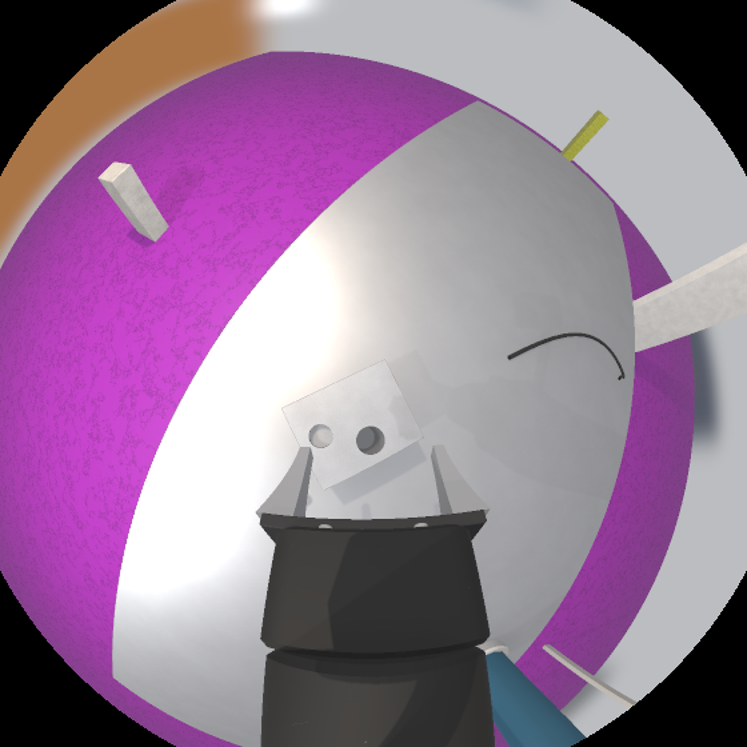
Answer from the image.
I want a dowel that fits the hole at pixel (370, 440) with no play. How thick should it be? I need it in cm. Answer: 2.3cm
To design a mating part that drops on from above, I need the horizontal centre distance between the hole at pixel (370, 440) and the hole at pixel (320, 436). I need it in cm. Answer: 3.9cm
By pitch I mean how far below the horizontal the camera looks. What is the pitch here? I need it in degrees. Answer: 75°
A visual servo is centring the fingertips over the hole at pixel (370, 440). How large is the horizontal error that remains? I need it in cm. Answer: 1.1cm
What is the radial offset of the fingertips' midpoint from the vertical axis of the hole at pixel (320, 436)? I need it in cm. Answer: 2.8cm
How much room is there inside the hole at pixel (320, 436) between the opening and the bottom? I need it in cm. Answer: 0.7cm
